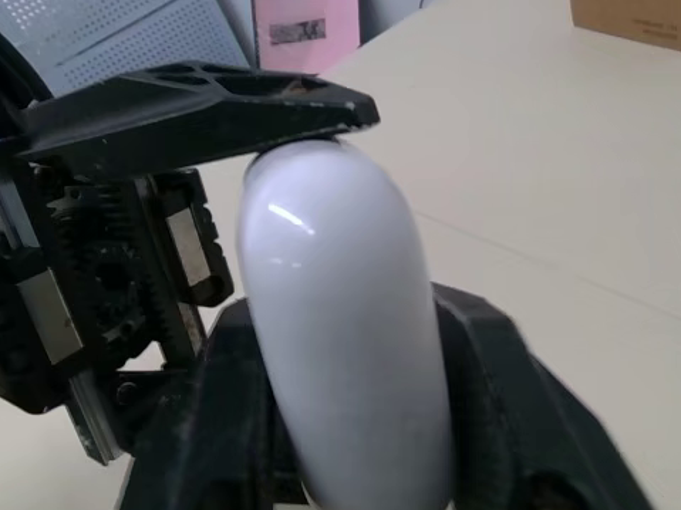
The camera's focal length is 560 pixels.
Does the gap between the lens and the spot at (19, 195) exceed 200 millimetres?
No.

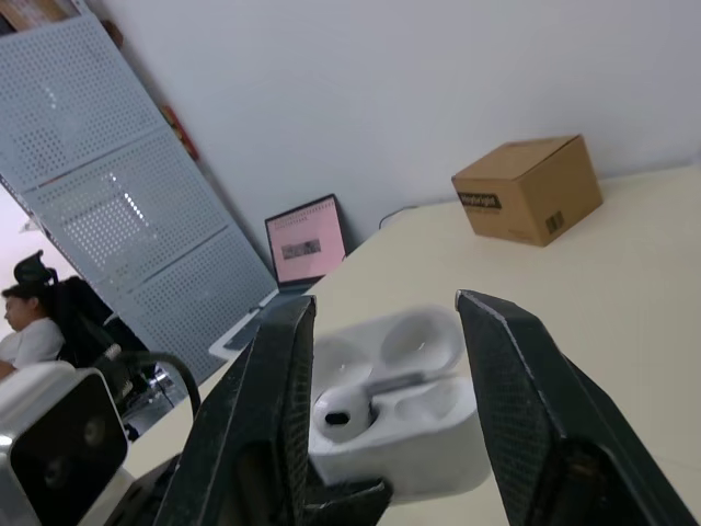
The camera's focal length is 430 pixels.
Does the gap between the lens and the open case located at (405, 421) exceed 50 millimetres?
Yes.

